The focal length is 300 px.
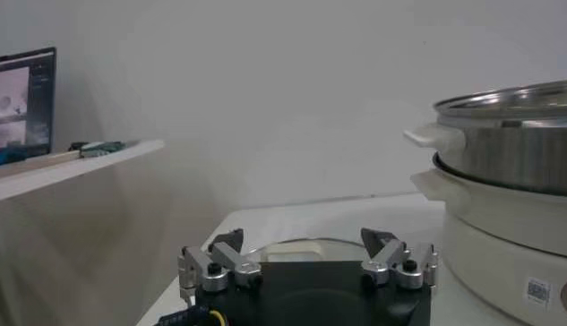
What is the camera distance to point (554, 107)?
0.219 metres

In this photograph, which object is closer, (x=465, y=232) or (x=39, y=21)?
(x=465, y=232)

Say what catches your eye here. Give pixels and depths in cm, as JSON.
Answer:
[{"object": "steamer", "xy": [509, 186], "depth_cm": 25.8}]

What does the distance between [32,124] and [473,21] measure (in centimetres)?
95.6

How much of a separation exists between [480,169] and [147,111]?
27.62 inches

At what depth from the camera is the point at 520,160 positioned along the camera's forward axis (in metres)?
0.246

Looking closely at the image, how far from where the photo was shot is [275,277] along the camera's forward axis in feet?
0.540

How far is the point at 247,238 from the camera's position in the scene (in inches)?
22.70

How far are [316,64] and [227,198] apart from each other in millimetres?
388

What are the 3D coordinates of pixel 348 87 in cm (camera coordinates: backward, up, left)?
(-64.2, 16.5, -14.3)

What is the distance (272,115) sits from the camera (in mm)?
682

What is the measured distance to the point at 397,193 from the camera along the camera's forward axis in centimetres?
67.9

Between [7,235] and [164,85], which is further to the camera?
[7,235]

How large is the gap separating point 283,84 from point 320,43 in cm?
11.7

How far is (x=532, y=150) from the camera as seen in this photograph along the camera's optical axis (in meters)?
0.237

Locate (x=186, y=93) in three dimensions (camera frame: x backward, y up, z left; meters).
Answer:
(-0.700, 0.164, 0.229)

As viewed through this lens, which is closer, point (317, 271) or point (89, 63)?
point (317, 271)

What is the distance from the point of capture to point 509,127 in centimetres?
24.7
